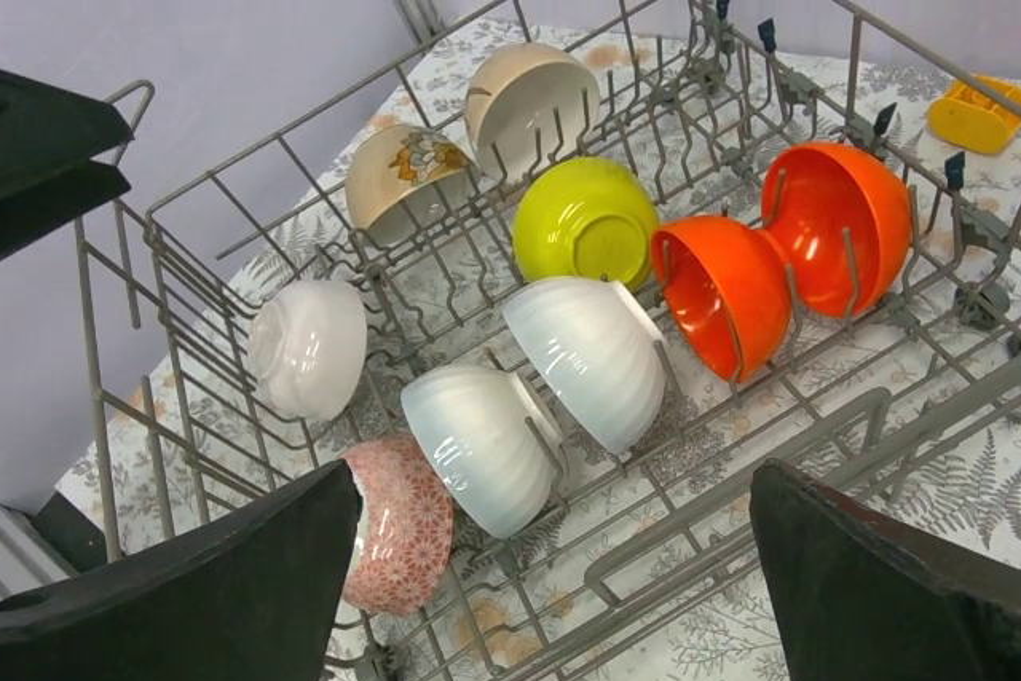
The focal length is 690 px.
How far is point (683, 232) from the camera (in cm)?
40.1
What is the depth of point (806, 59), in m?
0.645
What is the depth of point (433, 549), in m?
0.401
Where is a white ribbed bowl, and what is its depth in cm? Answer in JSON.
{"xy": [471, 402], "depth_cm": 39.7}
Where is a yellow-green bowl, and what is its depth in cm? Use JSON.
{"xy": [589, 222], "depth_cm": 47.0}
